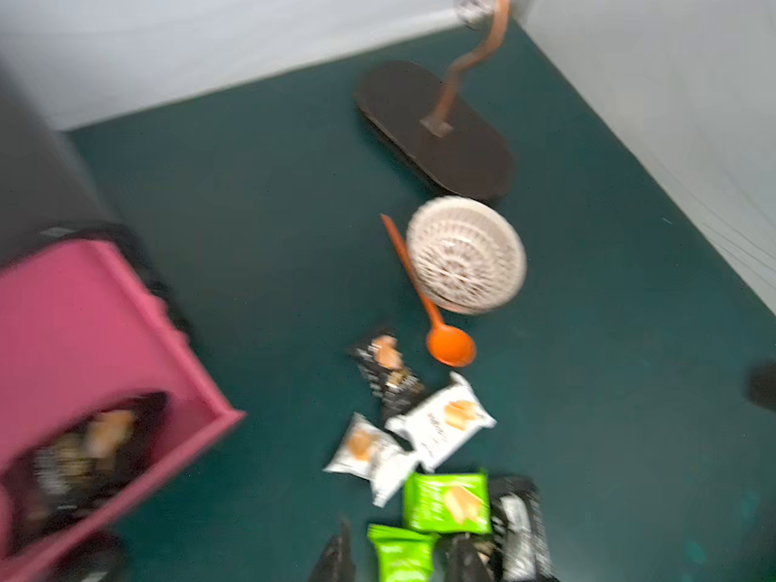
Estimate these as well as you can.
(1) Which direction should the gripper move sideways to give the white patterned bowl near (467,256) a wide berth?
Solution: left
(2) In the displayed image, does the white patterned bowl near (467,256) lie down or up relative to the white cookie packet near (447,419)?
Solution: up
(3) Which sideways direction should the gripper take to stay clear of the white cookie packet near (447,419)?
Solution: left
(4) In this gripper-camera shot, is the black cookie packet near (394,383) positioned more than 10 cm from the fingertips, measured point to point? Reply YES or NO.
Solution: YES
